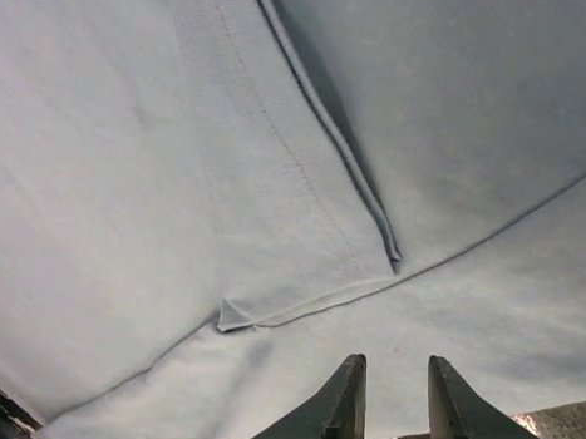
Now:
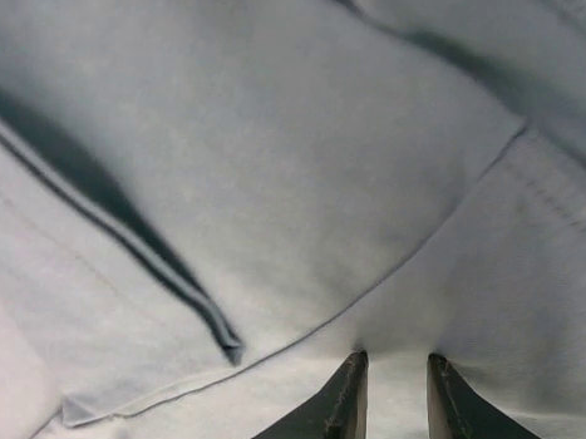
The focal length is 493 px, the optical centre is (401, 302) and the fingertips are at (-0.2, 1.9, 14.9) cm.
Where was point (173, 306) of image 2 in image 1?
[358, 217]
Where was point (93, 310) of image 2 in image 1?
[285, 217]
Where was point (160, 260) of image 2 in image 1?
[360, 173]
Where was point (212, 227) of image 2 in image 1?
[411, 147]
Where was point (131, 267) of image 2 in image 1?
[338, 176]
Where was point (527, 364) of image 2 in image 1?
out of view
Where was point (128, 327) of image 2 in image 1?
[309, 236]
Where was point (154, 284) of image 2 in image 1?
[351, 193]
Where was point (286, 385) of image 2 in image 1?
[427, 303]
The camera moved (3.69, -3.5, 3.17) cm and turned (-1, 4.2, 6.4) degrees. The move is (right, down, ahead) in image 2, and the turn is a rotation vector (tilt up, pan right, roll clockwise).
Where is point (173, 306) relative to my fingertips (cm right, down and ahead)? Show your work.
Match in image 1: (358, 217)
Lens distortion: small
With the camera's turn undone = (358, 217) rotated by (1, -4.2, -6.4) degrees = (311, 215)
Shift in x = 311 - 173 = 138 px
Pixels from centre = 311 - 401 = -90 px
Depth = (focal length * move right - pixels from centre * move ahead) / shift = (493 * 3.69 - (-90) * 3.17) / 138 = (1819.17 - (-285.3)) / 138 = 2104.47 / 138 = 15.2 cm
Right of the camera = (x - centre x) * depth / focal length = (173 - 401) * 15.2 / 493 = -7.0 cm
Down from the camera = (y - centre y) * depth / focal length = (306 - 302) * 15.2 / 493 = 0.1 cm
From the fingertips = (right, down, depth) - fingertips = (-7.0, 0.1, 15.2) - (-0.2, 1.9, 14.9) = (-6.8, -1.8, 0.3) cm
Between the fingers? no
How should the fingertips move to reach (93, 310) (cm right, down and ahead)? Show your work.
Match in image 1: (285, 217)
Lens distortion: small
With the camera's turn undone = (285, 217) rotated by (1, -4.2, -6.4) degrees = (236, 222)
Shift in x = 236 - 93 = 143 px
Pixels from centre = 236 - 401 = -165 px
Depth = (focal length * move right - pixels from centre * move ahead) / shift = (493 * 3.69 - (-165) * 3.17) / 143 = (1819.17 - (-523.05)) / 143 = 2342.22 / 143 = 16.4 cm
Right of the camera: about -10.4 cm
Down from the camera: about 0.3 cm
From the fingertips = (right, down, depth) - fingertips = (-10.4, 0.3, 16.4) - (-0.2, 1.9, 14.9) = (-10.2, -1.6, 1.5) cm
Between the fingers? no
